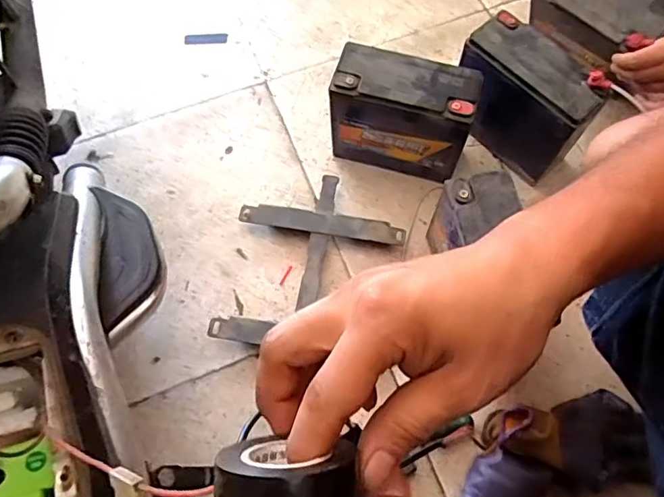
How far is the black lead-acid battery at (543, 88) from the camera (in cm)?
73.0
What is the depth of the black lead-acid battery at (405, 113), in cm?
72.1
